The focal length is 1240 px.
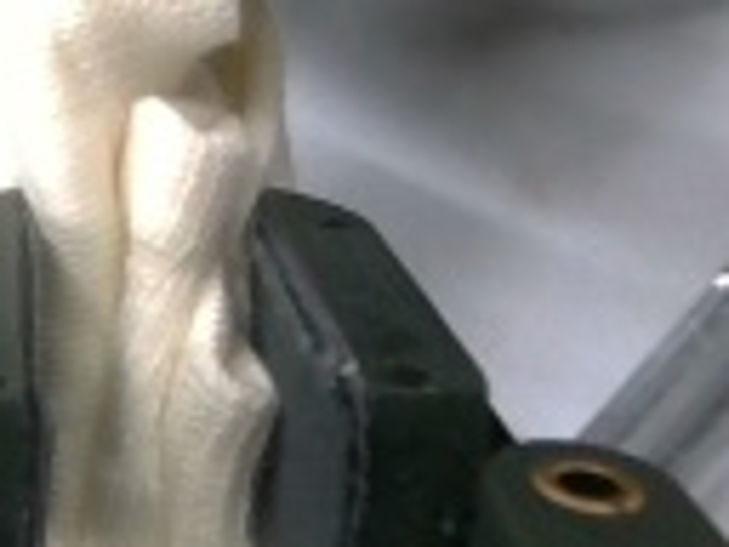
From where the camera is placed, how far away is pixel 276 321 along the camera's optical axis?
87mm

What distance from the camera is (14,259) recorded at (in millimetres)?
80

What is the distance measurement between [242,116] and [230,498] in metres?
0.028

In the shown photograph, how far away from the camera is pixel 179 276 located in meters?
0.089

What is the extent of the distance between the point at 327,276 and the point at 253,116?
1.4 centimetres

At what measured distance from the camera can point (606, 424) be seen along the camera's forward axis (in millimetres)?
120

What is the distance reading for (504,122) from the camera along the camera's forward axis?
0.445 ft

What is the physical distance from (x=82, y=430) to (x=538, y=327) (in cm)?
5.2

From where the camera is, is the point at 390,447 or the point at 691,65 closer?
the point at 390,447

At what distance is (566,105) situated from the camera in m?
0.133

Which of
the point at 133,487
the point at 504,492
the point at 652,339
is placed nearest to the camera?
the point at 504,492

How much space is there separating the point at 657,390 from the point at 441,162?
3.3cm

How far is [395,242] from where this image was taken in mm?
137

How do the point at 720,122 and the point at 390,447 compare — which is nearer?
the point at 390,447

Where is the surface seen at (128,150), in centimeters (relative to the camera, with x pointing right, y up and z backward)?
(-1.7, 0.9, -8.8)

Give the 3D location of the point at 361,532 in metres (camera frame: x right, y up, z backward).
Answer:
(-0.001, -0.015, -0.076)

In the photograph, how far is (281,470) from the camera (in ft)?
0.286
